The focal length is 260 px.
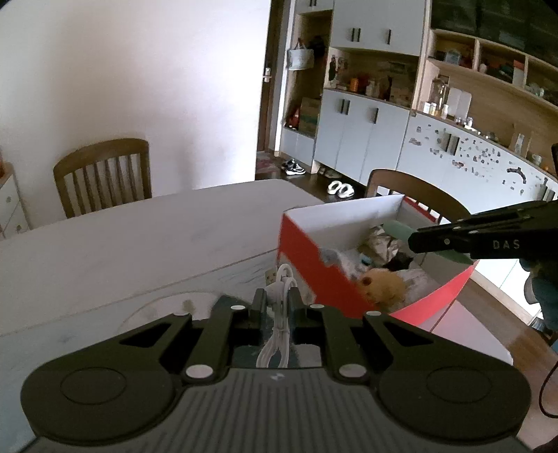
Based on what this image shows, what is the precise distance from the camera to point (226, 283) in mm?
394

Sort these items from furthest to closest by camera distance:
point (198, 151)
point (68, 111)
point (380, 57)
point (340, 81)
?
point (340, 81) → point (380, 57) → point (198, 151) → point (68, 111)

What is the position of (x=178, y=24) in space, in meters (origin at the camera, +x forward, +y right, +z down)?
(0.809, -0.430, -0.910)

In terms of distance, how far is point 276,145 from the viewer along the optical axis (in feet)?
10.502

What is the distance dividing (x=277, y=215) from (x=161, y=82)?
88.5 cm

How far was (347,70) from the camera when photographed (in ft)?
7.607

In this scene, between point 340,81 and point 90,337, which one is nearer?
point 90,337

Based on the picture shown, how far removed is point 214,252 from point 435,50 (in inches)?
89.13

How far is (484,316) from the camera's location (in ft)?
4.249

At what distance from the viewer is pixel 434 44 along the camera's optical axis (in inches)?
54.16

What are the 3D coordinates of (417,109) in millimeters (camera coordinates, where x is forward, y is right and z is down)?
(1690, 1127, -973)

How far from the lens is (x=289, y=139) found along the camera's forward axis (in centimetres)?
304.1

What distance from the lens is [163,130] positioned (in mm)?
1073

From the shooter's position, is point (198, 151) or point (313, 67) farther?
point (313, 67)

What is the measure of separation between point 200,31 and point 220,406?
130.7cm

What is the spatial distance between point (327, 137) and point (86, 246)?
2493 mm

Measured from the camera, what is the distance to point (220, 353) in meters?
0.066

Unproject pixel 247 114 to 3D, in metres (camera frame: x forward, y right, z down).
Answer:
(1.277, -0.152, -0.620)

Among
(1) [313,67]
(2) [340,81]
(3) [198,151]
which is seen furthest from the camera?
(1) [313,67]

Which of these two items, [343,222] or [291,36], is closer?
[343,222]

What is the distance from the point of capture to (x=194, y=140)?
119.2cm

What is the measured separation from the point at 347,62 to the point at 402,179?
2156mm

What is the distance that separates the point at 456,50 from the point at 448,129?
0.721m
